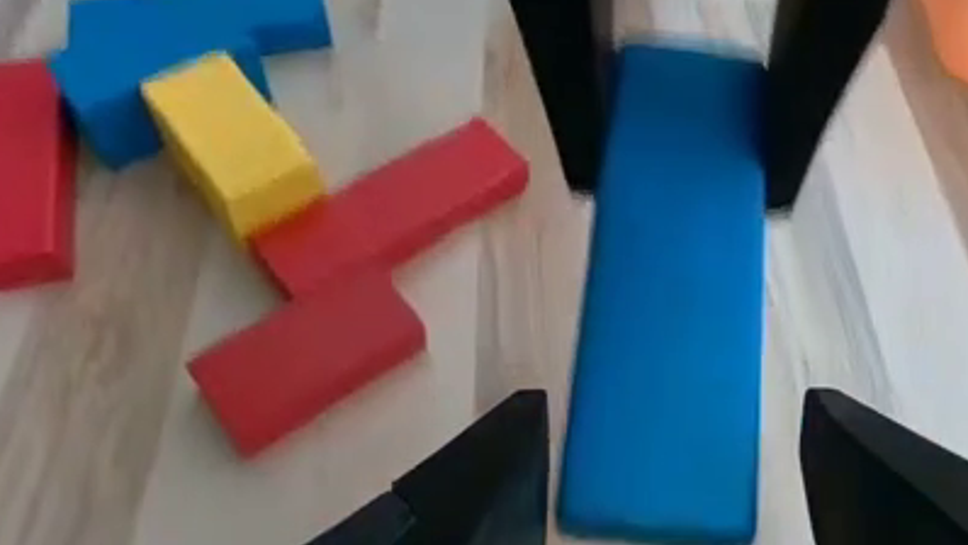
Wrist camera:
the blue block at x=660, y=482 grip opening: 1 in
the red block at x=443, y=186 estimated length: 3 in
